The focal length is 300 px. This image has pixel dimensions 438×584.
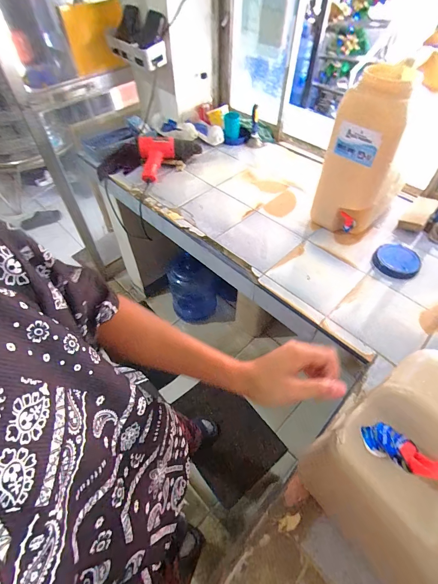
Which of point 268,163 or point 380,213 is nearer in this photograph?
point 380,213

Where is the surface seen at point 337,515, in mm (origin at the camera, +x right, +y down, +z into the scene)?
(196, 369, 496)

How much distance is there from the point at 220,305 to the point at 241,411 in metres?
0.583

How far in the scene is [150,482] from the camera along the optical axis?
0.390m

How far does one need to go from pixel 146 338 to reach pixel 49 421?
0.188m

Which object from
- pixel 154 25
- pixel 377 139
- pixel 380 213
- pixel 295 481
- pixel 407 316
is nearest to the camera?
pixel 295 481

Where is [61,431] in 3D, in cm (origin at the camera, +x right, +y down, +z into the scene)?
(-12.3, 10.9, 23.4)

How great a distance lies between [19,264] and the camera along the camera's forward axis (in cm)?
23.7

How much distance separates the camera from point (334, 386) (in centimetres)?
34.0

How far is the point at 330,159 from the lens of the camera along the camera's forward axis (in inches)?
29.86

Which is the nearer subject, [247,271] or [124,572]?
[124,572]

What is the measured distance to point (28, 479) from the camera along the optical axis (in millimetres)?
203

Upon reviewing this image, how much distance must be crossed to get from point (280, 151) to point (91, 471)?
1.293 m

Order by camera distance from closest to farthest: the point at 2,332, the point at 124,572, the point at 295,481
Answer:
the point at 2,332 < the point at 124,572 < the point at 295,481

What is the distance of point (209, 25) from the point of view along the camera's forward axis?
3.556 ft

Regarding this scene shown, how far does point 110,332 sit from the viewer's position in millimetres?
409

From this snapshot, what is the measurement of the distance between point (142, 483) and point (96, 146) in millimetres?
1229

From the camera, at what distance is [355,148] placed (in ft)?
2.344

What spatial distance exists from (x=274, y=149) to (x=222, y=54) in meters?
0.403

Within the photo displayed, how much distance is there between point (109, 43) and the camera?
3.603 feet

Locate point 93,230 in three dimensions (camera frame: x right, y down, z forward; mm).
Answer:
(-1048, -518, 2508)

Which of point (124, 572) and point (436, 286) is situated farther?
point (436, 286)

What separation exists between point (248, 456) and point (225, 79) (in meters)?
1.643
